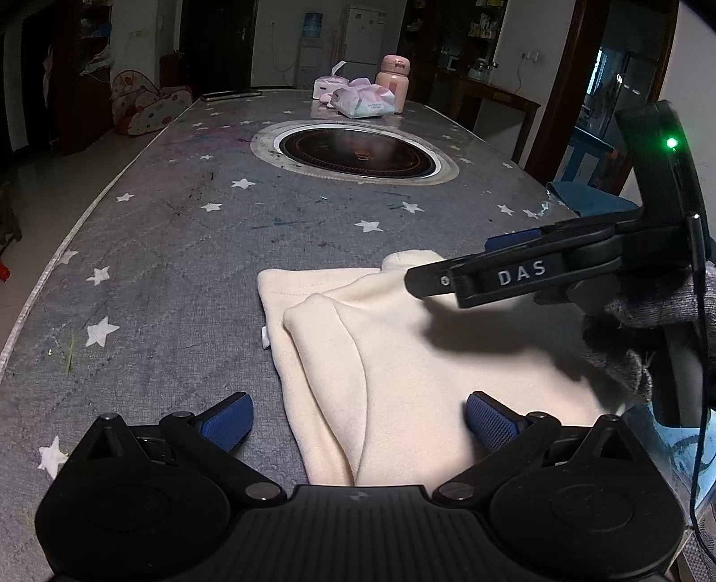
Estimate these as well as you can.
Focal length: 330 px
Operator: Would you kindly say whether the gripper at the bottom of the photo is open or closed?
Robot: The gripper is open, with a wide gap between its two jaws.
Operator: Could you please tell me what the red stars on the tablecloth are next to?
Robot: The stars on the tablecloth are actually white, not red, and some are beside the folded cloth.
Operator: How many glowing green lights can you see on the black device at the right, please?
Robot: Just one.
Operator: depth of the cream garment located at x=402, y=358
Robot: 6.6 in.
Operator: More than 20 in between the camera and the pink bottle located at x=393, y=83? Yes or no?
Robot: Yes.
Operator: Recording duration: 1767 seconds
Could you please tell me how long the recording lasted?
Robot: 1767 seconds.
